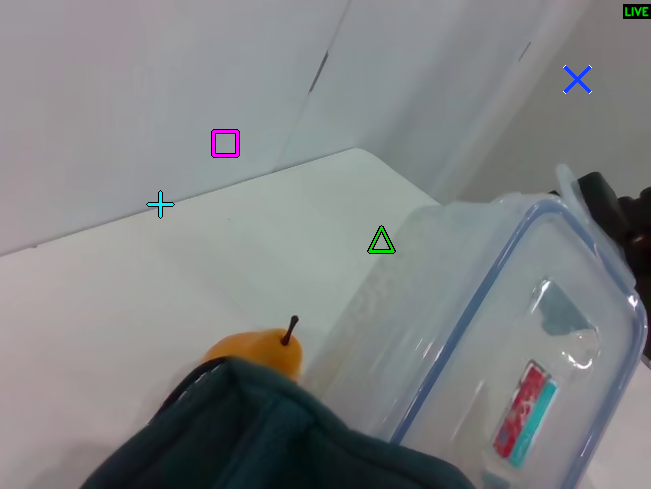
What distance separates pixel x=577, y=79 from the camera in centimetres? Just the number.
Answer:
155
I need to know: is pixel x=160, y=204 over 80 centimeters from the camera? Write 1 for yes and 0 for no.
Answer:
0
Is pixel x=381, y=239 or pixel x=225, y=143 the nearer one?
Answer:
pixel x=225, y=143
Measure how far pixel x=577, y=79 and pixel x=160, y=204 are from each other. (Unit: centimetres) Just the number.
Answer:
131
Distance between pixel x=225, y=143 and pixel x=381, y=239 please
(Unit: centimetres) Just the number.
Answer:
21
